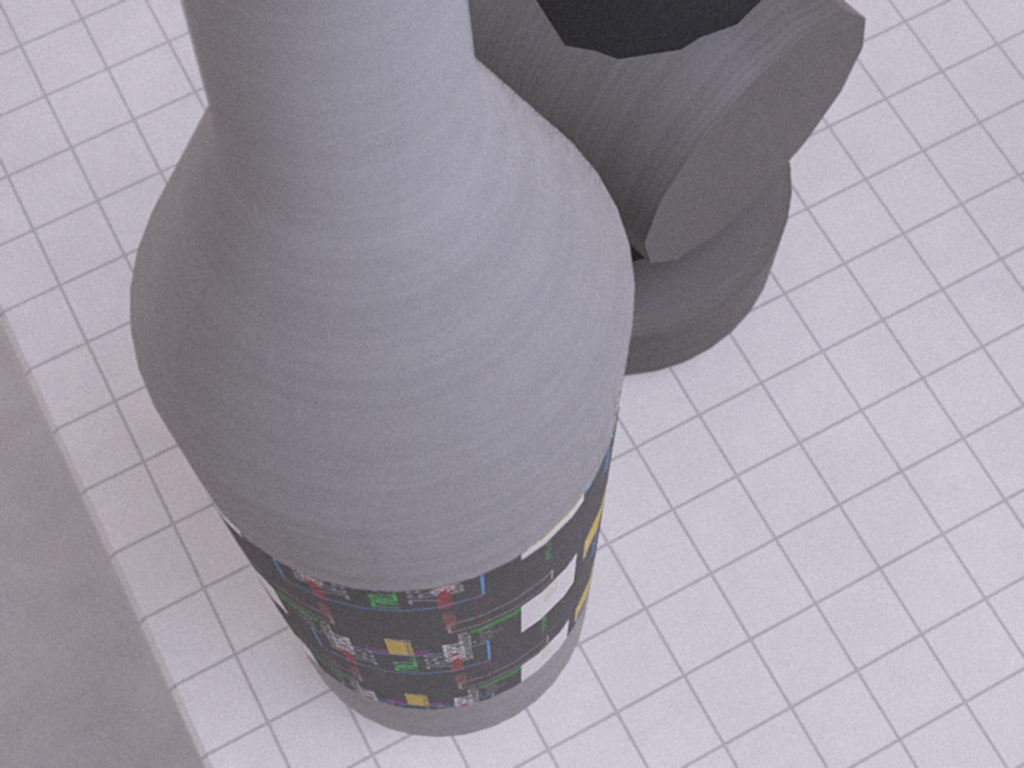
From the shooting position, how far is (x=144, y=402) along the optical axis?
0.433m

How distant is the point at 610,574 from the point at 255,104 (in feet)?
0.872

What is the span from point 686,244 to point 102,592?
107.1 cm

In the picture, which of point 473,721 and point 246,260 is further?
point 473,721

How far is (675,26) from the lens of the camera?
1.037 ft

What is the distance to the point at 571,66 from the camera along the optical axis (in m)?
0.333

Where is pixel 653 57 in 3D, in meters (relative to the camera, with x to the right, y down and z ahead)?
(0.029, -0.066, 0.324)

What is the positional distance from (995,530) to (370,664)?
184mm

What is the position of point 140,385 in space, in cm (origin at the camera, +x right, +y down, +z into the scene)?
(-10.1, 0.0, 43.4)

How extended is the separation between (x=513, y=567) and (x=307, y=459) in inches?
2.36

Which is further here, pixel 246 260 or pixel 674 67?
pixel 674 67

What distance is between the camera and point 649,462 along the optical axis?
42.6cm

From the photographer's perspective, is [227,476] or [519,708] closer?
[227,476]

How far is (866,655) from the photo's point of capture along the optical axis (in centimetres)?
40.6

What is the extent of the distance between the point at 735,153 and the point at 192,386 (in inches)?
6.43

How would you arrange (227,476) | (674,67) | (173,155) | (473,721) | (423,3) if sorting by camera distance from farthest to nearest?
1. (173,155)
2. (473,721)
3. (674,67)
4. (227,476)
5. (423,3)

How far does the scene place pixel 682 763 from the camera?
0.397m

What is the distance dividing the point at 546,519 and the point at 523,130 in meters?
0.072

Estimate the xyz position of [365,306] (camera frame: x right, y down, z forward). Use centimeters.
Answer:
(-1.8, -1.0, 19.6)

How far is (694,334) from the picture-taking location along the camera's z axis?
41.5cm

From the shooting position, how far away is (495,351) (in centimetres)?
20.9

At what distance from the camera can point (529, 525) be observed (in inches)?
9.84

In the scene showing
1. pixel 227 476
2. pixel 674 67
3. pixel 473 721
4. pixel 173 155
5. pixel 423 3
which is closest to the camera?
pixel 423 3
